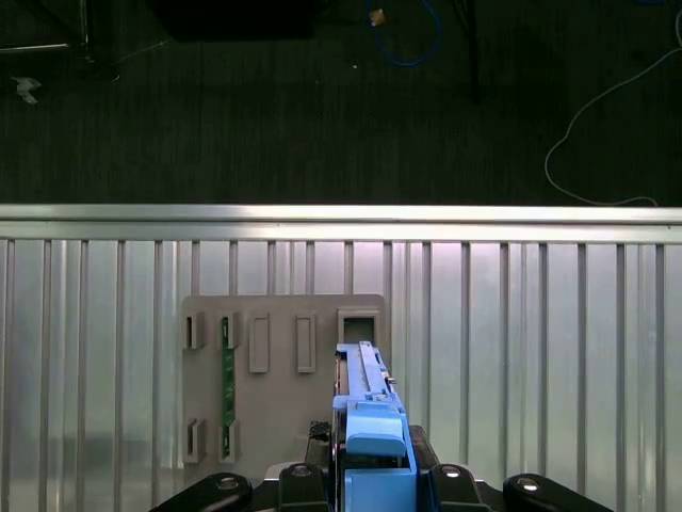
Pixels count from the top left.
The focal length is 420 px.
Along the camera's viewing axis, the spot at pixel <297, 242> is 0.433 m out.
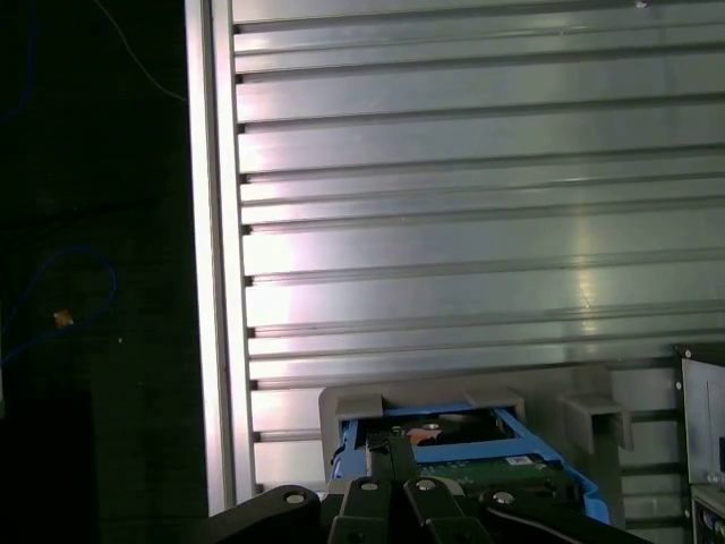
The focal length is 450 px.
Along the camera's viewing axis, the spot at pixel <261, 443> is 0.341 m out.
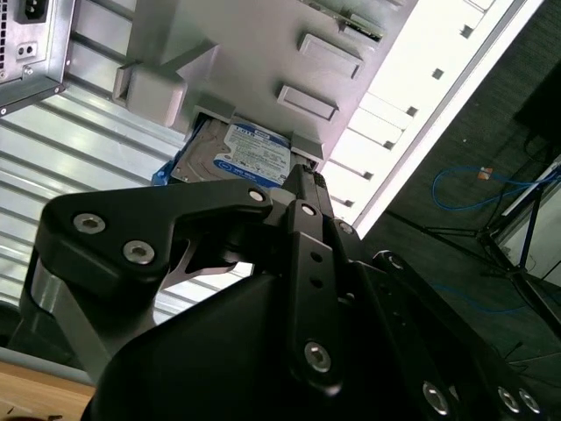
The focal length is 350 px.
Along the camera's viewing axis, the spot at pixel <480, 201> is 1.323 m out.
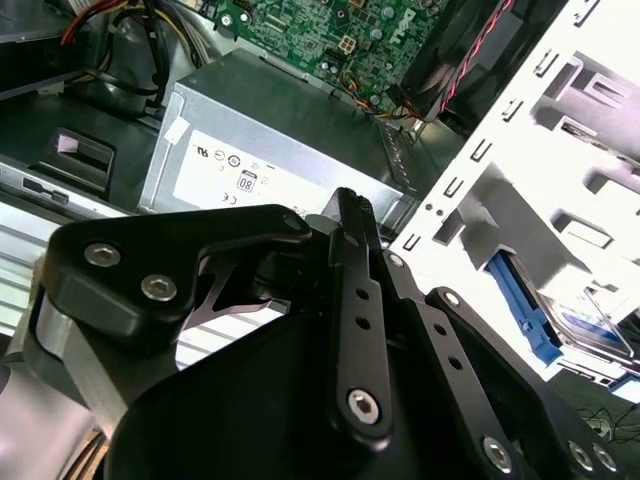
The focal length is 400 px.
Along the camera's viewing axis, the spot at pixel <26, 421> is 0.376 m out.
